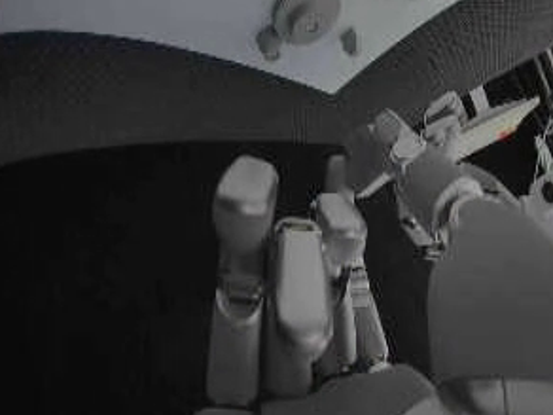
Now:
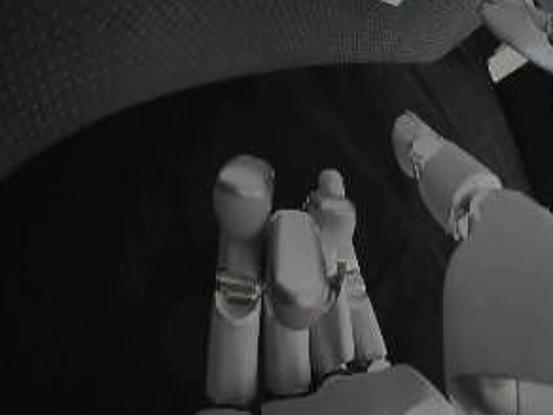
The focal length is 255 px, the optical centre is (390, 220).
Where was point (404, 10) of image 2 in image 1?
[342, 99]
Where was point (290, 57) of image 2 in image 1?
[218, 133]
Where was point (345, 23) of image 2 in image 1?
[277, 107]
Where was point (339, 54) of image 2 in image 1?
[273, 134]
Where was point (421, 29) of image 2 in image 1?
[363, 118]
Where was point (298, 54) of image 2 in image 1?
[226, 130]
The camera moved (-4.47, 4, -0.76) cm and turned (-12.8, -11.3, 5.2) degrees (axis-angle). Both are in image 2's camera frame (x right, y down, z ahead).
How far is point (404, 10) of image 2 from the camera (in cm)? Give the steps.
In image 1: (342, 99)
Lens distortion: too large to triangulate
Estimated depth ≈ 37.6 cm
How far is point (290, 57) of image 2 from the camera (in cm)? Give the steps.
In image 1: (218, 133)
Lens distortion: too large to triangulate
Estimated depth ≈ 31.5 cm
